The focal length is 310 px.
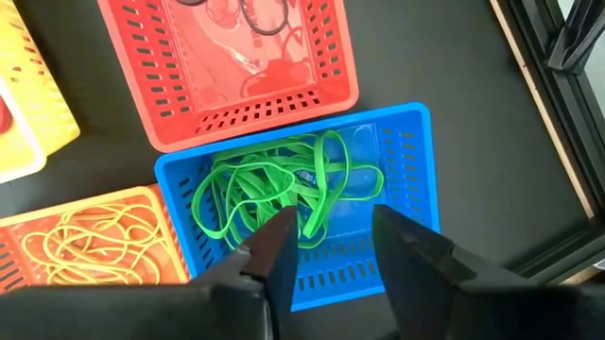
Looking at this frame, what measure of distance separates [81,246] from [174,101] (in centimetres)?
13.9

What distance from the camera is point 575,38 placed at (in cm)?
19.4

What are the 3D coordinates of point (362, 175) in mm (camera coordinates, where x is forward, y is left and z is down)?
(231, -46, 4)

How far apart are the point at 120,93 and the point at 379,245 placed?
0.203 meters

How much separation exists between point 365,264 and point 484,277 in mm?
161

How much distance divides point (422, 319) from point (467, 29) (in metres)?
0.216

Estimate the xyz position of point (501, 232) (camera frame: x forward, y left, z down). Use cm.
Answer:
(25.4, -16.7, 5.3)

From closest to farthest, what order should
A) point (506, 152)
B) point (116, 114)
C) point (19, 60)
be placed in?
1. point (19, 60)
2. point (116, 114)
3. point (506, 152)

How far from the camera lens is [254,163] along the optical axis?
0.676ft

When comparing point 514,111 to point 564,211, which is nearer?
point 514,111

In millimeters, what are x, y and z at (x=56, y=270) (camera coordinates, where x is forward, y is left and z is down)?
(229, 185, 76)

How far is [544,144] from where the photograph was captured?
0.238 m

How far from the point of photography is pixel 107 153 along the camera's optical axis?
0.219 metres

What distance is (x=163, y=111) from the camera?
0.568ft

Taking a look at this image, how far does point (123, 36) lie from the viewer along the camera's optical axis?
0.150 meters

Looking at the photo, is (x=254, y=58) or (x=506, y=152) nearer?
(x=254, y=58)

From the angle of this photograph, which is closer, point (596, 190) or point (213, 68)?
point (213, 68)

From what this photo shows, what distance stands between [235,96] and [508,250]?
0.255 meters

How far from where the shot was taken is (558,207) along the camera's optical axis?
25.1 cm

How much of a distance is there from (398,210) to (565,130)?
14.3cm

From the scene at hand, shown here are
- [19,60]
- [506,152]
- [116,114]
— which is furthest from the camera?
[506,152]

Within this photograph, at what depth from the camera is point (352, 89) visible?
16.2 cm

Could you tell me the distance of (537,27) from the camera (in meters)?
0.203
